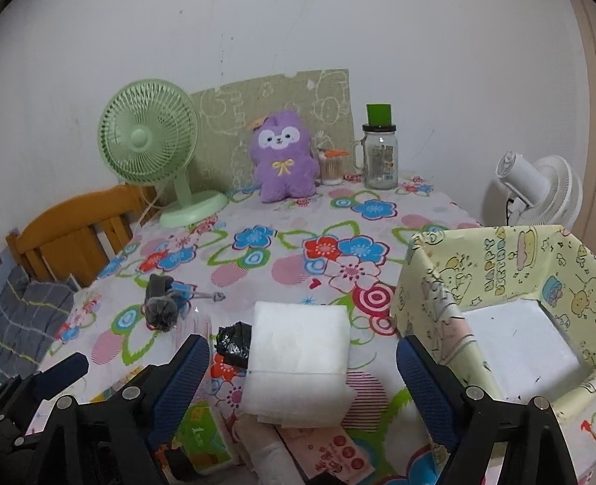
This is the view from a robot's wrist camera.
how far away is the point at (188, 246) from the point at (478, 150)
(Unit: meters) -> About 0.814 meters, straight-line.
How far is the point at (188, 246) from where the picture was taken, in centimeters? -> 44.4 centimeters.
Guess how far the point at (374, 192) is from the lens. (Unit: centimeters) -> It's roughly 53.8 centimeters from the lens.
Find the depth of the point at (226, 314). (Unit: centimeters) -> It's 27.9 centimeters away.
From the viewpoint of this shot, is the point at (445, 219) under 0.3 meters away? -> No
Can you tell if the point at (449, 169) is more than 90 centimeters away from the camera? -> No
